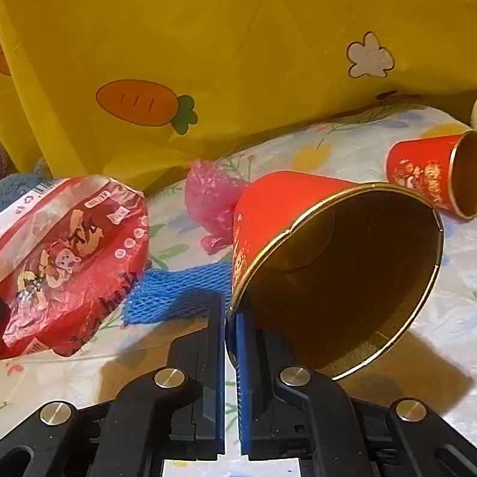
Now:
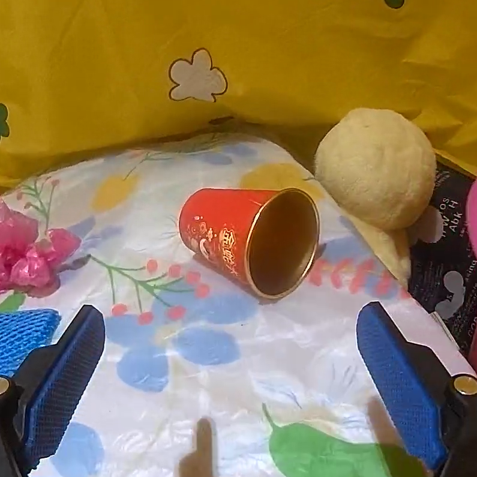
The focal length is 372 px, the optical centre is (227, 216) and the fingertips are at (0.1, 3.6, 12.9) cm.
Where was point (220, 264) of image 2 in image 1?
[425, 195]
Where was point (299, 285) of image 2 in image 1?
out of view
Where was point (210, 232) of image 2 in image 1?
[417, 169]
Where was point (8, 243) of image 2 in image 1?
[235, 201]
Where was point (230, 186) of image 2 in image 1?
[420, 138]
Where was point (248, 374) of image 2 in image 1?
[459, 273]
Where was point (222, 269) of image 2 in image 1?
[427, 198]
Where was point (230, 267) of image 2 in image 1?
[435, 195]
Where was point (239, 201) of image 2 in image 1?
[436, 144]
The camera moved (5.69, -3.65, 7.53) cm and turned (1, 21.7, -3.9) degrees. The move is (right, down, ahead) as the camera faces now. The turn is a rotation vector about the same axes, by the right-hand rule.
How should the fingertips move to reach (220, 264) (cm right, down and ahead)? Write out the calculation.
Same point in image 1: (425, 195)
Lens distortion: significant, but it mostly cancels in the depth
Corrected for the turn = (425, 195) rotated by (-1, -21.7, 3.9) degrees = (269, 211)
Shift in y = 211 - 264 = -53 px
Pixels from centre = 211 - 216 = -5 px
Depth = (focal length * move down - pixels from centre * move ahead) / shift = (372 * (-3.65) - (-5) * 7.53) / (-53) = (-1357.8 - (-37.65)) / (-53) = -1320.15 / (-53) = 24.9 cm
Right of the camera = (x - centre x) * depth / focal length = (220 - 227) * 24.9 / 372 = -0.5 cm
Down from the camera = (y - centre y) * depth / focal length = (264 - 216) * 24.9 / 372 = 3.2 cm
From the fingertips = (right, down, depth) - fingertips = (-0.5, 3.2, 24.9) - (0.1, 3.6, 12.9) = (-0.6, -0.4, 12.0) cm
Would closing now pinch that exact spot? no
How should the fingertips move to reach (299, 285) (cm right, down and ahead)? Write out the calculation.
Same point in image 1: out of view, so can't triangulate
Depth by eye ~ 24.8 cm
Right of the camera = (x - centre x) * depth / focal length = (299 - 227) * 24.8 / 372 = 4.8 cm
Down from the camera = (y - centre y) * depth / focal length = (285 - 216) * 24.8 / 372 = 4.6 cm
From the fingertips = (right, down, depth) - fingertips = (4.8, 4.6, 24.8) - (0.1, 3.6, 12.9) = (4.7, 1.0, 11.9) cm
Would closing now pinch that exact spot? no
